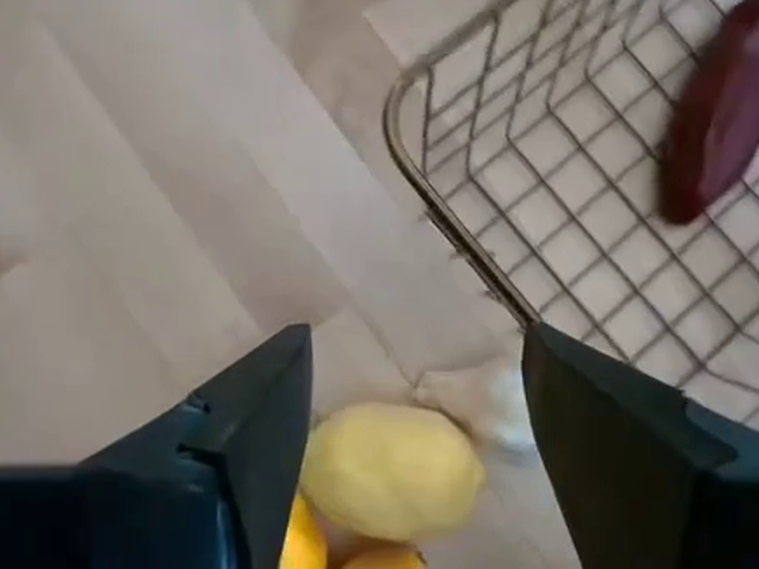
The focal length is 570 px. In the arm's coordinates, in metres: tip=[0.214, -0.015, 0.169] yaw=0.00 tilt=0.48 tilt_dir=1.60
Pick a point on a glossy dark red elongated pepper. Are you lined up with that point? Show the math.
Glossy dark red elongated pepper: at (738, 87)
Going straight down, the gripper lands at: (398, 334)
Gap right in the picture ≈ 0.159 m
Gap up in the picture ≈ 0.114 m
Picture right, in the arm's axes = (cos(yaw), sin(yaw)) = (cos(0.00), sin(0.00)) = (1.000, 0.000)
Picture up, in the arm's axes = (-sin(yaw), cos(yaw)) = (0.000, 1.000)
Move = gap right × picture right + gap up × picture up = 0.159 × (1.000, 0.000) + 0.114 × (0.000, 1.000) = (0.159, 0.114) m
Goal = tip + move = (0.214, -0.015) + (0.159, 0.114) = (0.373, 0.099) m
Length of the move = √(0.159² + 0.114²) = 0.196 m
Lined up (within 0.02 m)? 0.196 ≥ 0.02, so no
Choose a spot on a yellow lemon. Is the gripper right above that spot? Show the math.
Yellow lemon: at (394, 472)
Going straight down, the gripper lands at: (398, 334)
Gap right in the picture ≈ -0.004 m
Gap up in the picture ≈ -0.054 m
Picture right, in the arm's axes = (cos(yaw), sin(yaw)) = (cos(0.00), sin(0.00)) = (1.000, 0.000)
Picture up, in the arm's axes = (-sin(yaw), cos(yaw)) = (0.000, 1.000)
Move = gap right × picture right + gap up × picture up = -0.004 × (1.000, 0.000) + (-0.054) × (0.000, 1.000) = (-0.004, -0.054) m
Goal = tip + move = (0.214, -0.015) + (-0.004, -0.054) = (0.210, -0.069) m
Length of the move = √((-0.004)² + (-0.054)²) = 0.054 m
Lined up (within 0.02 m)? 0.054 ≥ 0.02, so no
